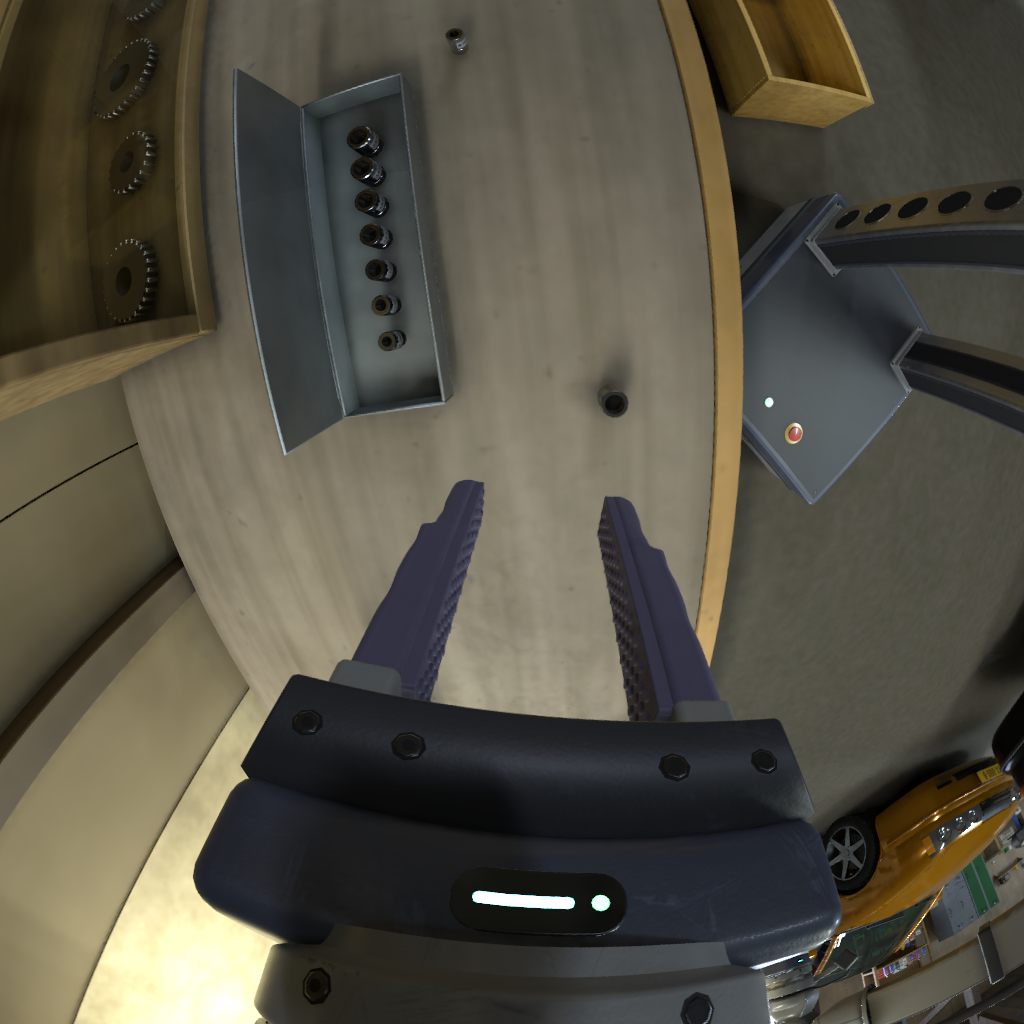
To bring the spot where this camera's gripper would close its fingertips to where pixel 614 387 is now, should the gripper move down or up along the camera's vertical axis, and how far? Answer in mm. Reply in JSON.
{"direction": "up", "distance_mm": 109}

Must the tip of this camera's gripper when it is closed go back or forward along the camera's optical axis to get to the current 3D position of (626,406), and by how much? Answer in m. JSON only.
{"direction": "forward", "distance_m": 0.196}

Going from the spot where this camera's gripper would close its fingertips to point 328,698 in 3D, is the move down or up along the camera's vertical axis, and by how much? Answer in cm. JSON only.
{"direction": "down", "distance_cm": 2.9}

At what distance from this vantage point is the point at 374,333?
381mm

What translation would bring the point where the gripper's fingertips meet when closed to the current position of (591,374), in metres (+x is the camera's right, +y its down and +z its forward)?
(0.061, -0.125, 0.219)

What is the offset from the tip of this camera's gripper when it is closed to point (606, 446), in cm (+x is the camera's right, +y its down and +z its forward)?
(8.0, -6.2, 24.8)

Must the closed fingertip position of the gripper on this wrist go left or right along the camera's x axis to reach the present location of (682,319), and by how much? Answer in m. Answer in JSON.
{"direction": "right", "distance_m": 0.144}

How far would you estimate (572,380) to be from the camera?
39.1 centimetres

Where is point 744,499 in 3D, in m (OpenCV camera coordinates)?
(0.673, -0.036, 1.158)

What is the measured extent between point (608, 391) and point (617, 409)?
24 millimetres

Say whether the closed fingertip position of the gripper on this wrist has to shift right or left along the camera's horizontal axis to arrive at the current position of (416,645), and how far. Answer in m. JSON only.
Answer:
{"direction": "left", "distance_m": 0.031}

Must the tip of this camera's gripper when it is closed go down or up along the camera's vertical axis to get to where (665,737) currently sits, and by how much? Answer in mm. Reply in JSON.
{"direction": "down", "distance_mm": 35}

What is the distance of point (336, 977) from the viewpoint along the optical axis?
20 mm

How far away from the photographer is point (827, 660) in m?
1.414

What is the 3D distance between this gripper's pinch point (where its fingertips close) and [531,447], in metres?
0.262

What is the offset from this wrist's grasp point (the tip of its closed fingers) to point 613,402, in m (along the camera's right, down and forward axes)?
(0.079, -0.096, 0.210)

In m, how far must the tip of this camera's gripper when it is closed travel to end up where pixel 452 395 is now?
0.263

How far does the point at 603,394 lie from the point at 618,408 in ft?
0.076

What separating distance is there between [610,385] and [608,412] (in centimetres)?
3.3

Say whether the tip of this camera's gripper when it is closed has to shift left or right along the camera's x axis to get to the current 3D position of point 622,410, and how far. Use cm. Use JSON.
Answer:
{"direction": "right", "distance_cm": 8.4}
